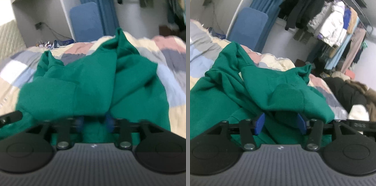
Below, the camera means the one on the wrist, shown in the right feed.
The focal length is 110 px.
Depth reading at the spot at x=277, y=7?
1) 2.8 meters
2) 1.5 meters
2) 1.5 meters
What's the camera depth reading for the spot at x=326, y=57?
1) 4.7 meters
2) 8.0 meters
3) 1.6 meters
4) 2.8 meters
3) 1.6 meters
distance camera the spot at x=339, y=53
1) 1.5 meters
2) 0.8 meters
1) 1.5 meters
